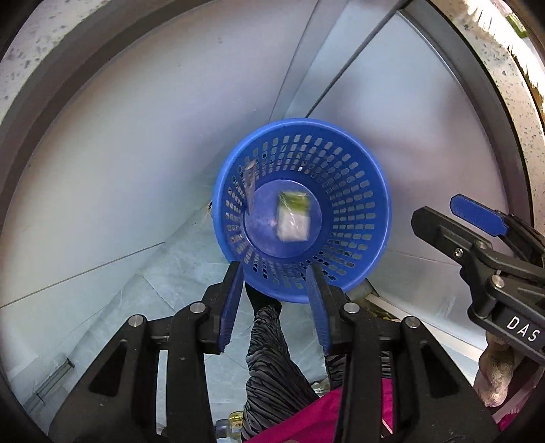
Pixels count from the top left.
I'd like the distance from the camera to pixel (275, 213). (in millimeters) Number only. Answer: 476
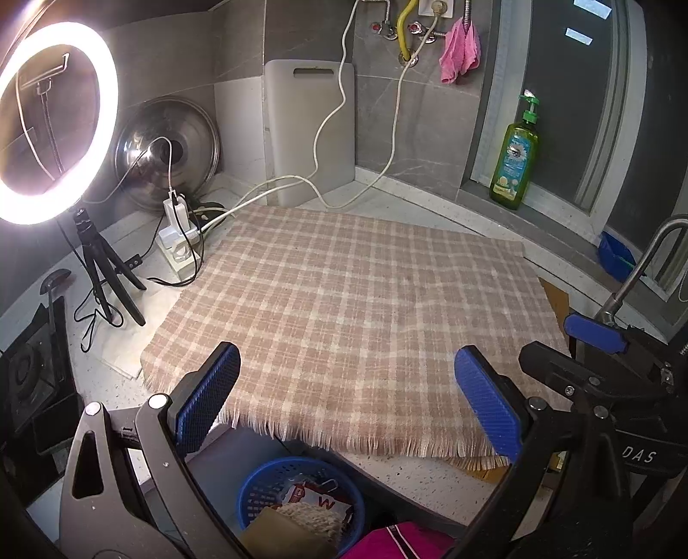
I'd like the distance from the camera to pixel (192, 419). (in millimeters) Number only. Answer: 66
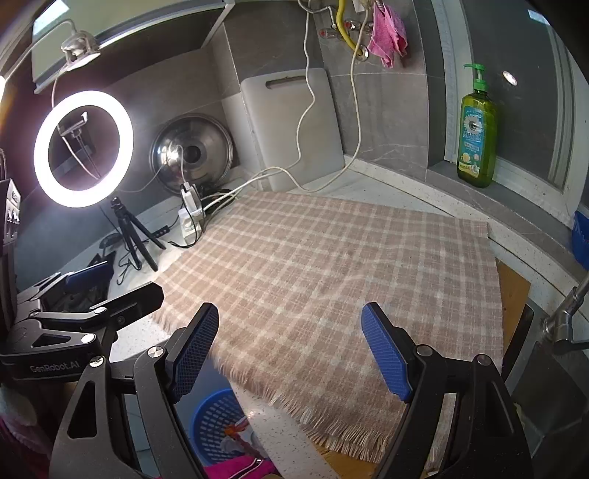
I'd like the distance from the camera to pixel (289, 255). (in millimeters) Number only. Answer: 443
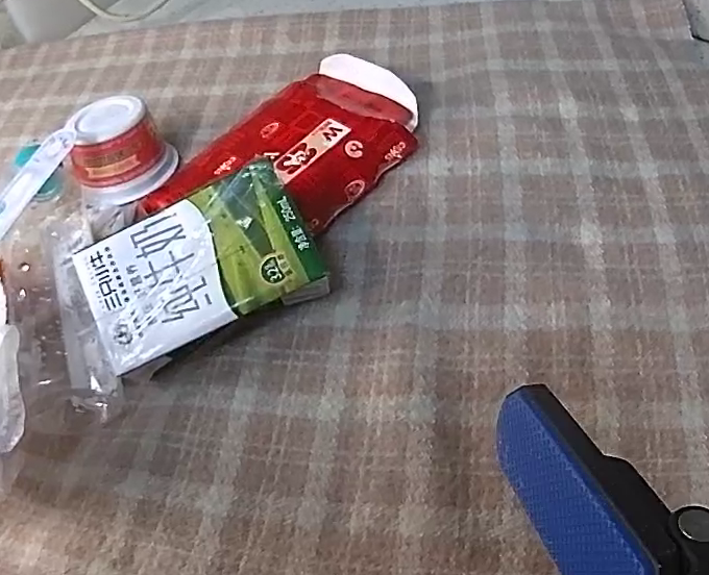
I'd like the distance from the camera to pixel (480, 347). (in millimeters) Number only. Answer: 284
